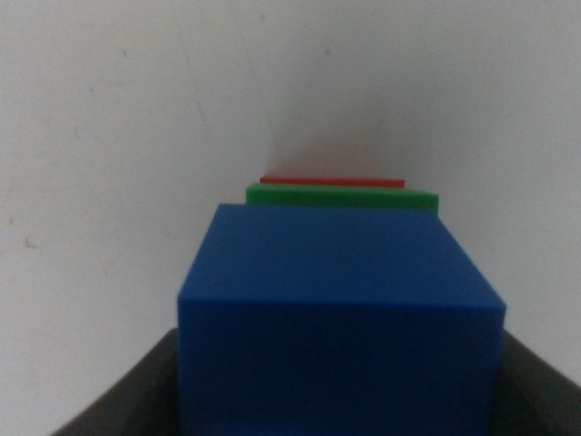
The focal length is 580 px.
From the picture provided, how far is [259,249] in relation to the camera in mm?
134

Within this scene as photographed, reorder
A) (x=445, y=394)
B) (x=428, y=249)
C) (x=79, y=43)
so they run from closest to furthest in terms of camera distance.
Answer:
(x=445, y=394) < (x=428, y=249) < (x=79, y=43)

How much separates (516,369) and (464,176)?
6.24 inches

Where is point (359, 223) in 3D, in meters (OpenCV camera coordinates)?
(0.019, 0.002, 0.154)

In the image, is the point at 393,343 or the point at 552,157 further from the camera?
the point at 552,157

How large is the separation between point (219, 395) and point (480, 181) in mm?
171

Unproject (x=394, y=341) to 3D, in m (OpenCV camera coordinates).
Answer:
(0.019, 0.023, 0.106)

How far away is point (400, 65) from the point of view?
0.23m

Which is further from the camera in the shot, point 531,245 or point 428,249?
point 531,245

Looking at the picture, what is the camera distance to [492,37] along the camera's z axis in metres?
0.23

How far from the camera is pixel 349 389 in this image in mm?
107

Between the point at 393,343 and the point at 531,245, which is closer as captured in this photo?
the point at 393,343

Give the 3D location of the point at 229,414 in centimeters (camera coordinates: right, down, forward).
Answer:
(-1.1, 3.6, 10.6)

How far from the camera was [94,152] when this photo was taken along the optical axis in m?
0.24

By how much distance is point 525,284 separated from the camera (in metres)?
0.24

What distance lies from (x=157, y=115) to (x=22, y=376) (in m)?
0.12

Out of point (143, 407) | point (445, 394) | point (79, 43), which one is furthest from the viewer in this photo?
point (79, 43)

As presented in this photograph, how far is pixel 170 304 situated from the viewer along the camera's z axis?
0.24 m

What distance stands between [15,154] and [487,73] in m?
0.19

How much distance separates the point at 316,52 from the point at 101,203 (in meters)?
0.11

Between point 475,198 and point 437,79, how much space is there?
5.2 centimetres

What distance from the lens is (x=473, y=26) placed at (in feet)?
0.77

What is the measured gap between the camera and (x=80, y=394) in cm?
24.6
